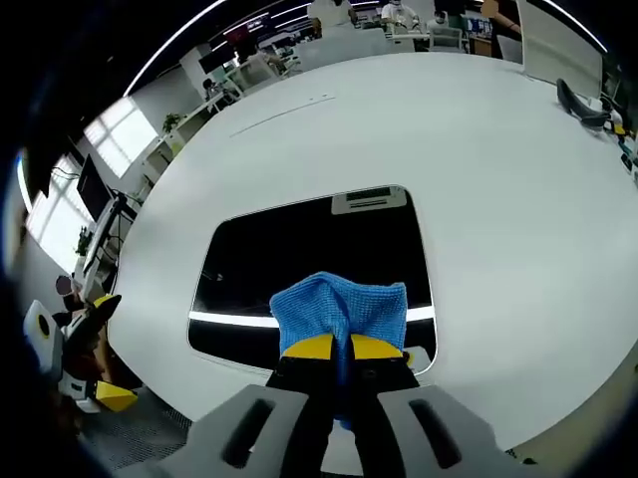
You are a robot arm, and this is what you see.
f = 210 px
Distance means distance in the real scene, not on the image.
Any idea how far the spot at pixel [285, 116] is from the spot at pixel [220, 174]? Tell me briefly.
Just about 21cm.
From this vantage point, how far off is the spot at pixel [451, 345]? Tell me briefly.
The spot at pixel [451, 345] sits about 11cm away.
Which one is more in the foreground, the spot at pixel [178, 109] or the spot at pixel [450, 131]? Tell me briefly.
The closer one is the spot at pixel [450, 131].
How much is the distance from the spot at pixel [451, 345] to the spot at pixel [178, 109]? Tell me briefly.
Just about 575cm.
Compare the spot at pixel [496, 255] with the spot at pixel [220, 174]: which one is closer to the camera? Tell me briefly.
The spot at pixel [496, 255] is the nearer one.
